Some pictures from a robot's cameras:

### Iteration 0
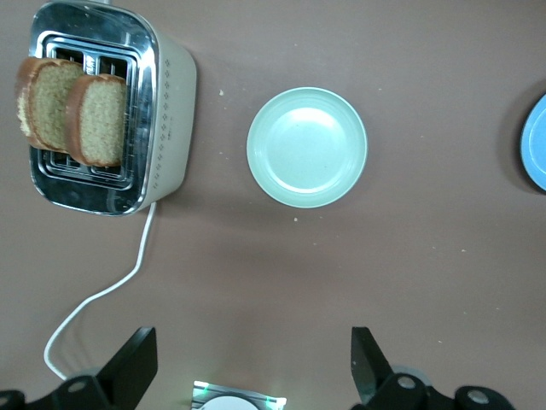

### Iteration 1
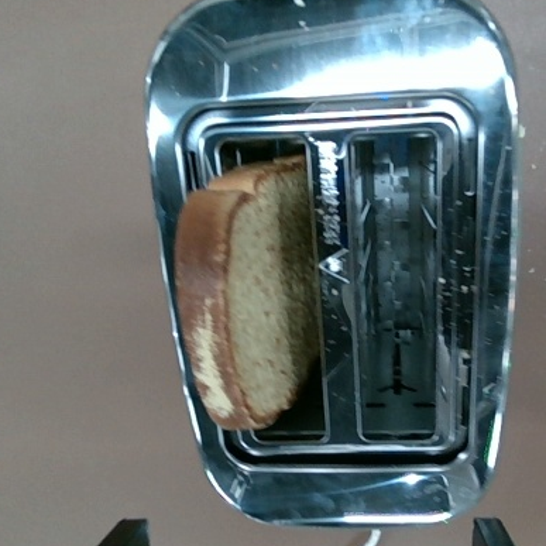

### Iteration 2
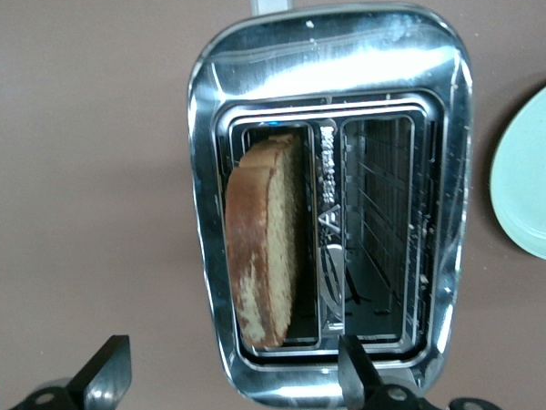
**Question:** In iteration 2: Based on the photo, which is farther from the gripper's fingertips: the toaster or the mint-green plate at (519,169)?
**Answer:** The mint-green plate

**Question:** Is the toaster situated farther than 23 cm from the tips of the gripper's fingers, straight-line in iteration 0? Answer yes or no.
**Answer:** Yes

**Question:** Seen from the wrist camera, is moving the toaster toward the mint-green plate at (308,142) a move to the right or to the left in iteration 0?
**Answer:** Right

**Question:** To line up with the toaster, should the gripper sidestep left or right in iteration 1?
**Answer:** Right

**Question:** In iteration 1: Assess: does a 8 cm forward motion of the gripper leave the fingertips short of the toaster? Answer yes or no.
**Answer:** No

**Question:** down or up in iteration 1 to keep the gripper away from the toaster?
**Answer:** Down

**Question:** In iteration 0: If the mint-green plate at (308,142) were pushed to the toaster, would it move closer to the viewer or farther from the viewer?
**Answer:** Closer

